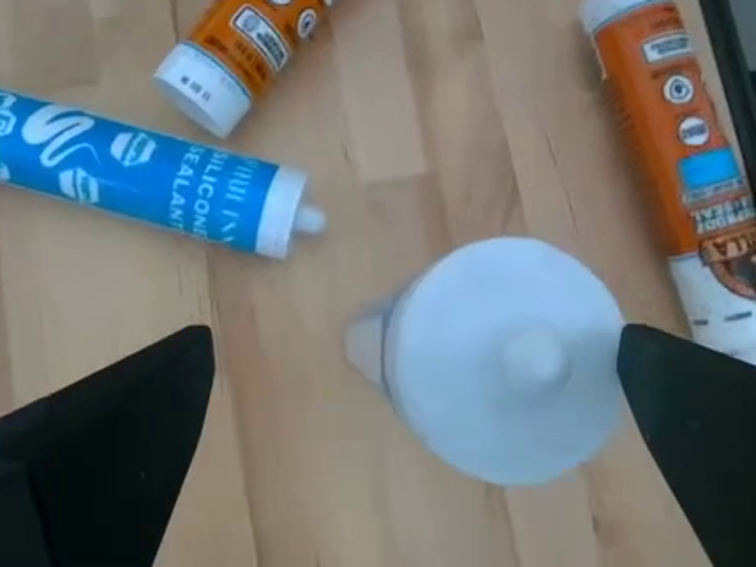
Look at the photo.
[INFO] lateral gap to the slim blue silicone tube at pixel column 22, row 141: 17.9 centimeters left
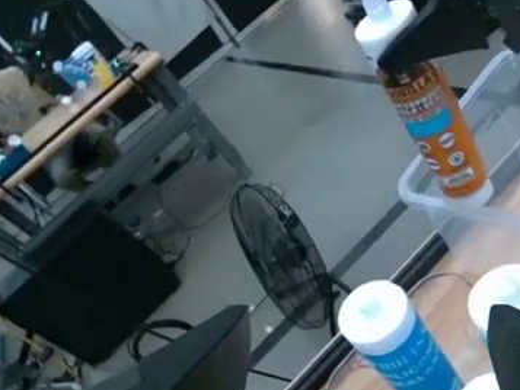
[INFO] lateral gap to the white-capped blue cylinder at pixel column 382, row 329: 2.1 centimeters right
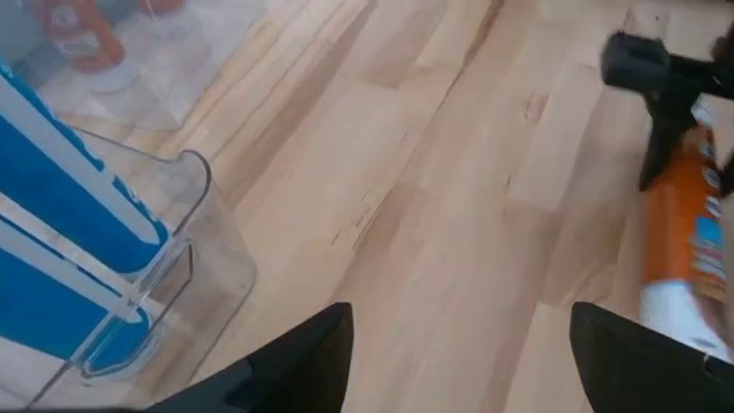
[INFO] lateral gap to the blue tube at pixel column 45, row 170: 20.8 centimeters left
